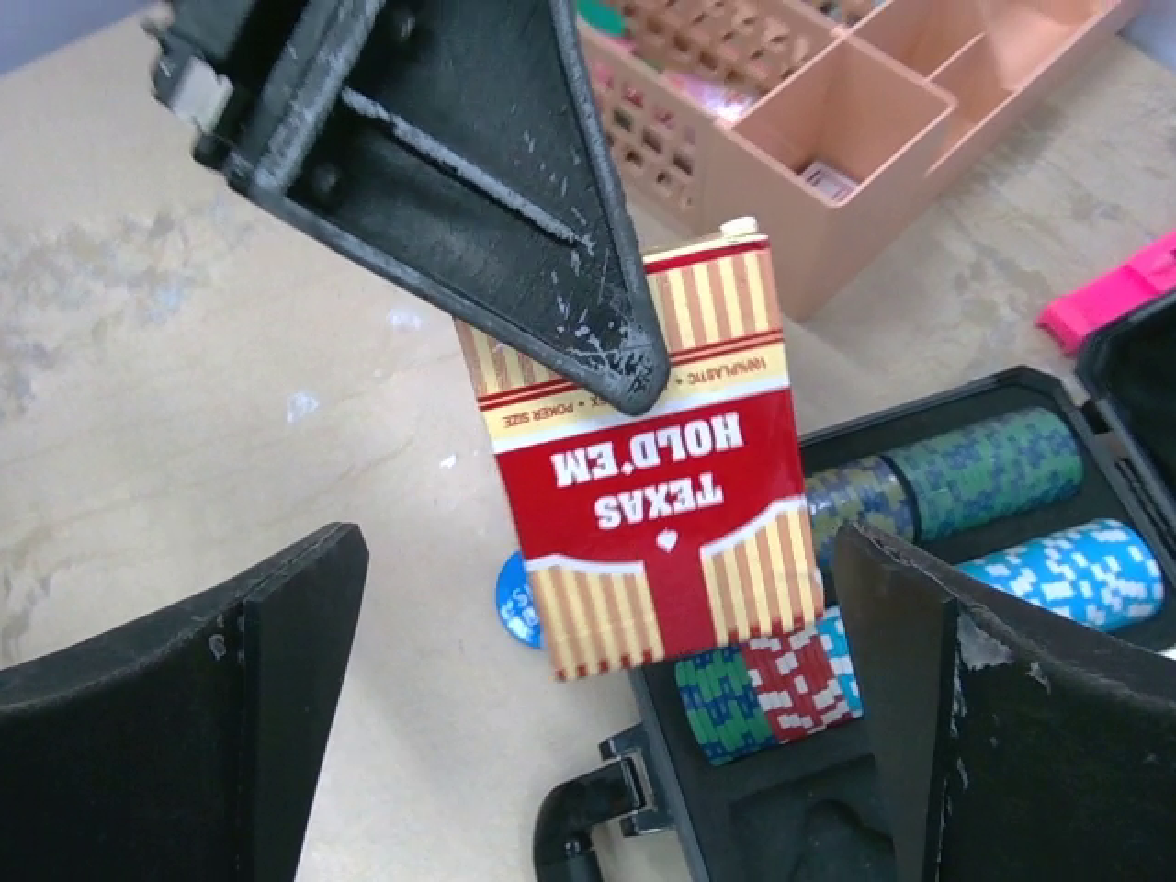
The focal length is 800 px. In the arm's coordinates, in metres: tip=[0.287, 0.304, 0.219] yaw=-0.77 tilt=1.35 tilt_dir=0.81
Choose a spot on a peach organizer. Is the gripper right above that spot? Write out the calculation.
Peach organizer: at (892, 83)
Spot straight below the gripper: (607, 586)
Error right in the image ≈ 0.127 m
Error up in the image ≈ 0.257 m
Image right, in the arm's axes = (cos(yaw), sin(yaw)) = (cos(-0.77), sin(-0.77)) = (0.718, -0.696)
Image up, in the arm's axes = (-sin(yaw), cos(yaw)) = (0.696, 0.718)
Move = error right × image right + error up × image up = 0.127 × (0.718, -0.696) + 0.257 × (0.696, 0.718) = (0.270, 0.096) m
Goal = tip + move = (0.287, 0.304) + (0.270, 0.096) = (0.557, 0.400) m
Distance to move = √(0.270² + 0.096²) = 0.287 m
Lined up (within 0.02 m)? 0.287 ≥ 0.02, so no
